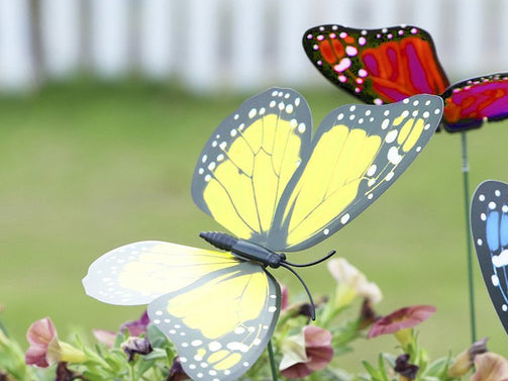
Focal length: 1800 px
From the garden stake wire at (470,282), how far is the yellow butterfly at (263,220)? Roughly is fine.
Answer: Roughly 8cm in a straight line.
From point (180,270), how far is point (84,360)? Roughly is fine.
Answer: Roughly 7cm in a straight line.
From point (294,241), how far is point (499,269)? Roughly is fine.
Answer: Roughly 7cm in a straight line.
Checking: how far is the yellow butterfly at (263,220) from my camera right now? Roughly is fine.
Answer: About 64cm.
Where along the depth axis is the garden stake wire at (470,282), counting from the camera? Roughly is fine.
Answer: 67cm.
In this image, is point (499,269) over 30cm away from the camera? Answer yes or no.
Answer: yes
